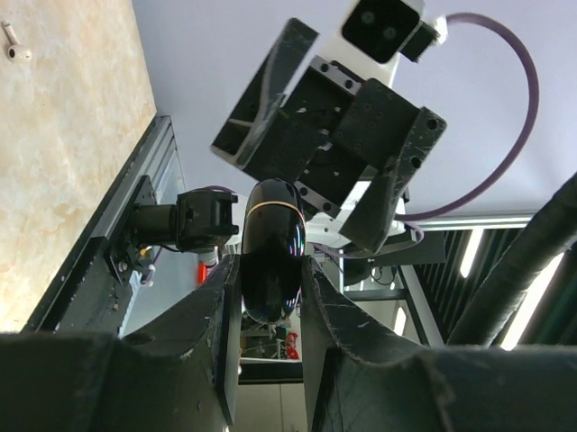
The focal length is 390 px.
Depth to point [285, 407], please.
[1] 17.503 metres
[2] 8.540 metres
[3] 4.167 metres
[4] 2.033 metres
[3] 4.167 metres
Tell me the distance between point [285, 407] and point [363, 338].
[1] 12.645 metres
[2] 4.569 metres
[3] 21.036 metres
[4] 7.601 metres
[2] 4.569 metres
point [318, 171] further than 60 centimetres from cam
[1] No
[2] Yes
[1] No
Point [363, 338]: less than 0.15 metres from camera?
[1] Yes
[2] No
[1] Yes
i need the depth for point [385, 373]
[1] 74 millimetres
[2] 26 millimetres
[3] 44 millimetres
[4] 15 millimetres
[3] 44 millimetres
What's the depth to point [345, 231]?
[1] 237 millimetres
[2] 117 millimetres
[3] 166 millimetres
[1] 237 millimetres
